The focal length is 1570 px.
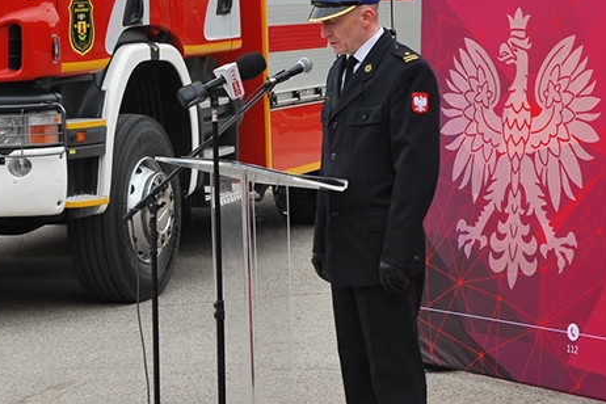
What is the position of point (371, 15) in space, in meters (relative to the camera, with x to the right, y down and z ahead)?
(0.25, -0.67, 5.64)

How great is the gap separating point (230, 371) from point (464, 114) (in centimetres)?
247

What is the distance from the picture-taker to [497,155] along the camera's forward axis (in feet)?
24.2

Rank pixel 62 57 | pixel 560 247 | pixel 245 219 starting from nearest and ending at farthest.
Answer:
pixel 245 219
pixel 560 247
pixel 62 57

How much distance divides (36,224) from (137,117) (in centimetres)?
92

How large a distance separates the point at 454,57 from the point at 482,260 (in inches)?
38.7

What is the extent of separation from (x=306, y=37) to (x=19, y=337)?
12.6ft

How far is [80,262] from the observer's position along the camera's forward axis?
371 inches

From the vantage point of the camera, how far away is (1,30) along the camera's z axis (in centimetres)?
855

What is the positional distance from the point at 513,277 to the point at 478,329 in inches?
13.7

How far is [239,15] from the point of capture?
35.7 feet

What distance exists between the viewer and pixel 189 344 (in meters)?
8.62

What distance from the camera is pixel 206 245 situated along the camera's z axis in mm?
12061

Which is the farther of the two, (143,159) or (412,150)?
(143,159)

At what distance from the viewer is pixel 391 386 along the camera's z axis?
5.57m

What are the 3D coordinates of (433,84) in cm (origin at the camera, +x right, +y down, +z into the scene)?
(46, -42, 555)

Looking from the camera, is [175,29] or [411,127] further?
[175,29]

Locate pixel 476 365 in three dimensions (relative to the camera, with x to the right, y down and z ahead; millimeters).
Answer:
(834, 783, 7576)

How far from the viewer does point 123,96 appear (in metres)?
9.90

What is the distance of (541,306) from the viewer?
726 centimetres

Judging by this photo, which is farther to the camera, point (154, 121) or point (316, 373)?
point (154, 121)

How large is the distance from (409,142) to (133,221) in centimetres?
429

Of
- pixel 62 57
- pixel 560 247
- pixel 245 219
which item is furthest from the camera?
pixel 62 57
